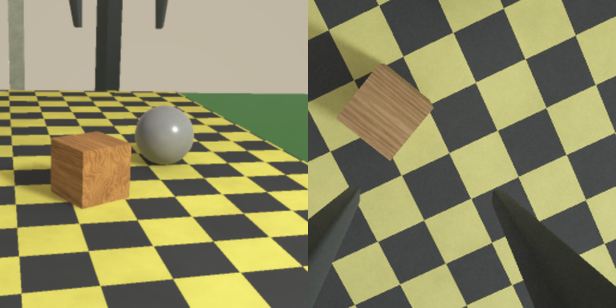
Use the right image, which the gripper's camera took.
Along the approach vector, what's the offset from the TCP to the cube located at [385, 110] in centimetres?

about 10.1 cm

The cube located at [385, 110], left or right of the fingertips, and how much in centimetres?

3.1 cm left

